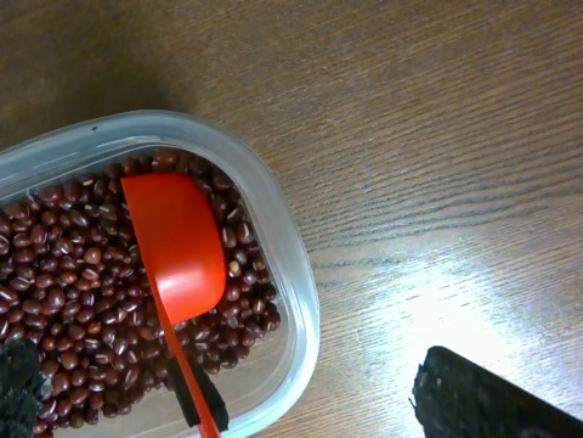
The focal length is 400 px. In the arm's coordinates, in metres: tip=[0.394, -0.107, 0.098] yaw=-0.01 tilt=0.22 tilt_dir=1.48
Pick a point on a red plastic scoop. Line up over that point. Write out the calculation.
Red plastic scoop: at (177, 235)
Where the gripper would land: (232, 279)
Error right in the picture ≈ -0.020 m
Error up in the picture ≈ 0.018 m
Picture right, in the arm's axes = (cos(yaw), sin(yaw)) = (cos(-0.01), sin(-0.01)) = (1.000, -0.010)
Picture up, in the arm's axes = (-sin(yaw), cos(yaw)) = (0.010, 1.000)
Move = error right * picture right + error up * picture up = -0.020 * (1.000, -0.010) + 0.018 * (0.010, 1.000) = (-0.020, 0.018) m
Goal = tip + move = (0.394, -0.107) + (-0.020, 0.018) = (0.374, -0.089) m
Distance to move = sqrt((-0.020)^2 + 0.018^2) = 0.027 m
Lined up before the move (within 0.02 m)? 0.027 >= 0.02, so no
